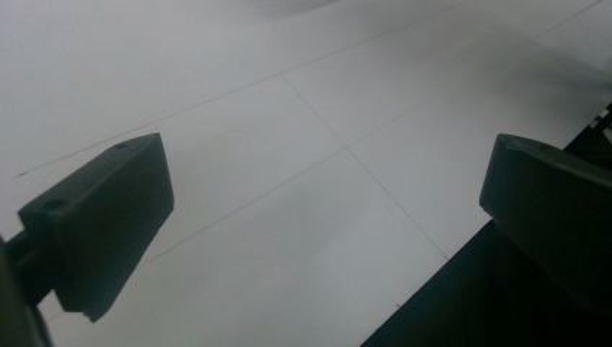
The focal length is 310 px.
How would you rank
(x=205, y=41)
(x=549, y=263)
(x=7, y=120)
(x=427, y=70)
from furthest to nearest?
(x=427, y=70) → (x=205, y=41) → (x=7, y=120) → (x=549, y=263)

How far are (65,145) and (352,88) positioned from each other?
22.4 cm

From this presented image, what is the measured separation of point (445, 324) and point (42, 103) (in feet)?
1.017

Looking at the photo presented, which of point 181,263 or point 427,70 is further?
point 427,70

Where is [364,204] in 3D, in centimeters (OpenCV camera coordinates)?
(4.1, 2.2, 22.3)

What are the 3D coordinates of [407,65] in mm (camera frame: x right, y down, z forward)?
(101, -108, 312)

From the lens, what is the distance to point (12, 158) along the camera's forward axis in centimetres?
19.8

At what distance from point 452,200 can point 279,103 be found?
15.6 cm

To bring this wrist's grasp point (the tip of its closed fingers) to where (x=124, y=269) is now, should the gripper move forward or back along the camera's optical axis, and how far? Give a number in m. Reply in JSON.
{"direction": "back", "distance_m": 0.039}

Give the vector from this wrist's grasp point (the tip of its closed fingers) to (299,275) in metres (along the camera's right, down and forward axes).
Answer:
(-0.009, 0.066, 0.082)

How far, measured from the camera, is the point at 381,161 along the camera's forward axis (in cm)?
24.6

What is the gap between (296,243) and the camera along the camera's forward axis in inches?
7.88

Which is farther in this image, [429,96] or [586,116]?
[586,116]

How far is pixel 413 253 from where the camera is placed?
21.0 centimetres

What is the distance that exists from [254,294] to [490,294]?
6.02 inches

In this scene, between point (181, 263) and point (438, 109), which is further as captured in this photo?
point (438, 109)

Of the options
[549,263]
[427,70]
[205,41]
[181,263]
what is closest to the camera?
[549,263]

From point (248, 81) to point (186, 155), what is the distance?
8.7 centimetres

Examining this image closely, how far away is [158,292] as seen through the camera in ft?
0.566

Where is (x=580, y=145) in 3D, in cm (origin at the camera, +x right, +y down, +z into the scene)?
(26.1, -2.7, 29.6)

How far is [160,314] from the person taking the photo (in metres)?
0.167

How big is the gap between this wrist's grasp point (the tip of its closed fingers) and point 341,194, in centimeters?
12.0

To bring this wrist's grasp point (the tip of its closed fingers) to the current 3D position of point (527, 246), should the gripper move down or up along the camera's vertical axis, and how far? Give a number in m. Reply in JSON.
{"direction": "down", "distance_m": 0.022}

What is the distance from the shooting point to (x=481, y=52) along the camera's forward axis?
345mm

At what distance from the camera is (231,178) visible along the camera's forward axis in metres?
0.216

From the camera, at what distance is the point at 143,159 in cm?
7.5

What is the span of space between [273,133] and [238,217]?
73mm
